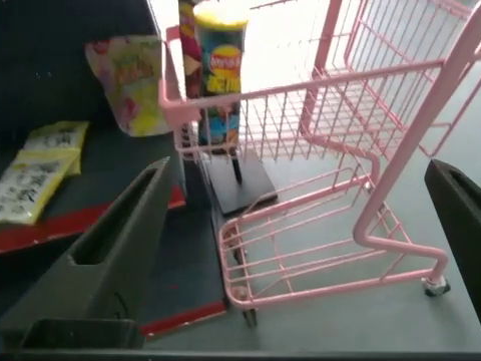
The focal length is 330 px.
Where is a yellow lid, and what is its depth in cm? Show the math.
Pixel: (219, 15)
Edges: (194, 15), (248, 15)
Size in pixels = 248 - 194 = 54 px
Physical size ≈ 6.2 cm
Depth = focal length · physical size / size in pixels = 330 · 6.2 / 54 = 37.9 cm
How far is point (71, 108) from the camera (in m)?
0.773
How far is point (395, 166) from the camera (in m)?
0.525
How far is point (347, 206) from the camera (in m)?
1.216
